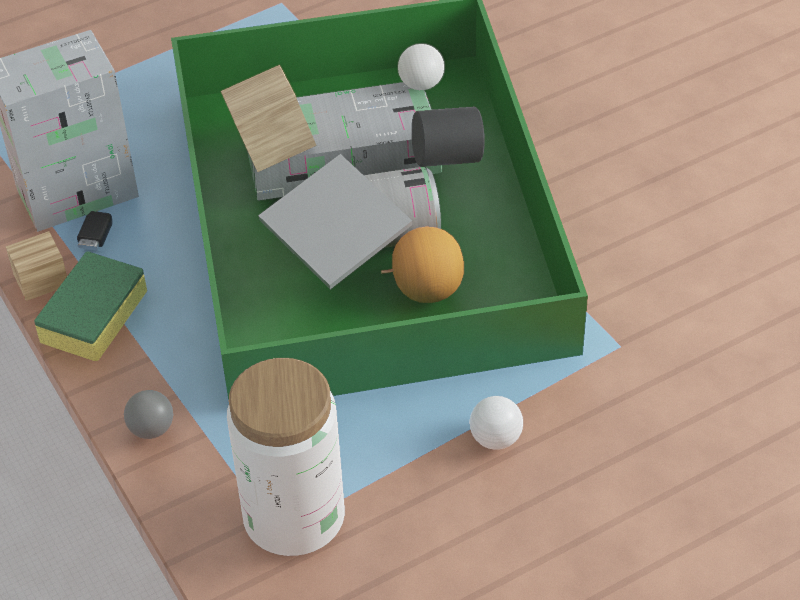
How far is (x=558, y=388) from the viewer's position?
143.1cm

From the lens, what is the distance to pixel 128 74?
5.609 feet

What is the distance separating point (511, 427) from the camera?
1.36 m

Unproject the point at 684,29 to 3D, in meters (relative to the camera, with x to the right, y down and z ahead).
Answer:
(0.287, -0.273, 1.736)

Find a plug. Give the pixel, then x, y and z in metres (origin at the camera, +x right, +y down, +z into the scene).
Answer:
(94,230), at (-0.275, -0.063, 1.550)

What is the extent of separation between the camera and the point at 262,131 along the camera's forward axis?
151.3 cm

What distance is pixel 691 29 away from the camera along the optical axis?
5.694ft

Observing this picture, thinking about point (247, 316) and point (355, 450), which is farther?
point (247, 316)

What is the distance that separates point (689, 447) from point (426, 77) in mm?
434

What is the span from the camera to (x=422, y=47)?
5.215 ft

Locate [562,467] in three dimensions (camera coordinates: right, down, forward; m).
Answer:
(0.130, 0.134, 1.377)

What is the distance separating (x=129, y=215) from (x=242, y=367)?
0.27 metres

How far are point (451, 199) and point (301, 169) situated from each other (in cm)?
14.1

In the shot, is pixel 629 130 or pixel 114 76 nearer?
pixel 114 76

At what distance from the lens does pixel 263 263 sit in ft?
5.02

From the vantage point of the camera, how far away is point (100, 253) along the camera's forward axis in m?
1.55

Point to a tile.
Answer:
(335,221)

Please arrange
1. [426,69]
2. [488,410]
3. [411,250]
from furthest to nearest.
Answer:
[426,69] > [411,250] > [488,410]

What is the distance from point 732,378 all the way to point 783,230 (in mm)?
183
